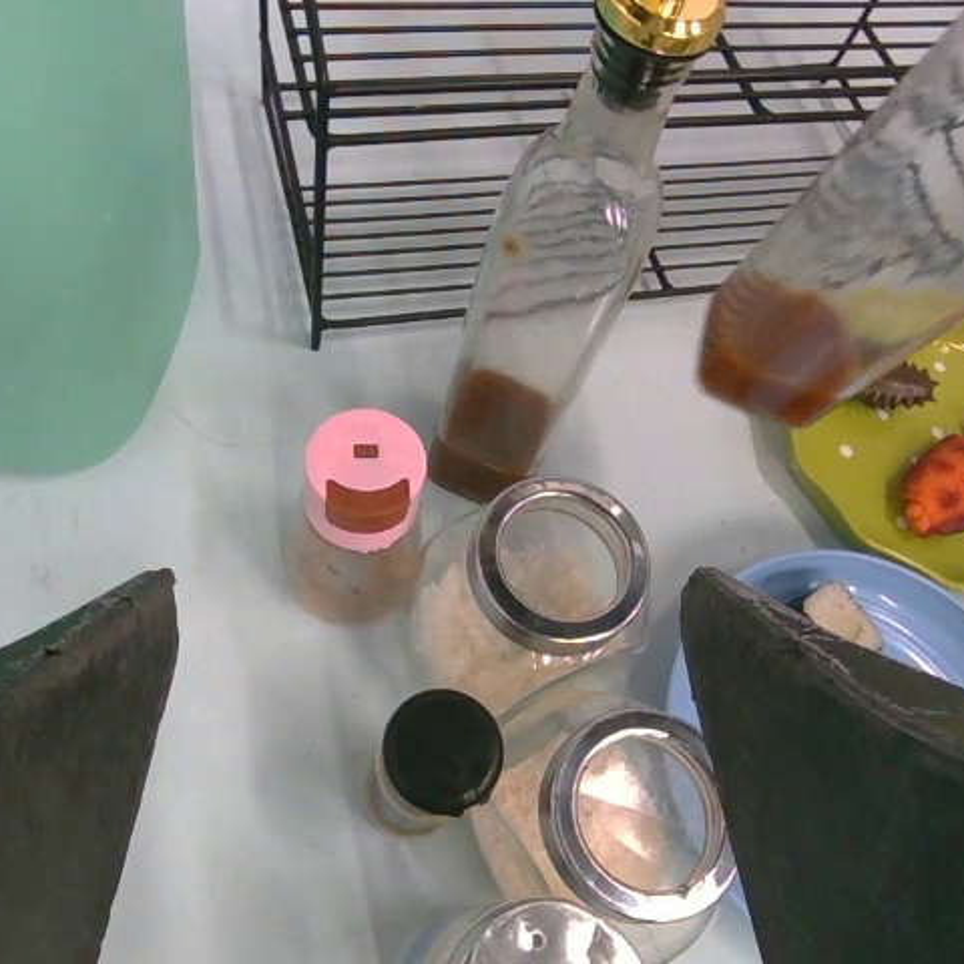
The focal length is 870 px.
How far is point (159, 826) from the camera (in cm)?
35.7
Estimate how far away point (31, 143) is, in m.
0.250
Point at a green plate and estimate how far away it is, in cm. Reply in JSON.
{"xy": [866, 452], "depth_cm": 48.7}
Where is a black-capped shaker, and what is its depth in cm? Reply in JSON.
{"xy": [442, 754], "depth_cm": 28.6}
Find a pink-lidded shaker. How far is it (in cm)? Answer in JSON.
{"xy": [360, 515], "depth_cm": 32.4}
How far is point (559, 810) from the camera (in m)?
0.283
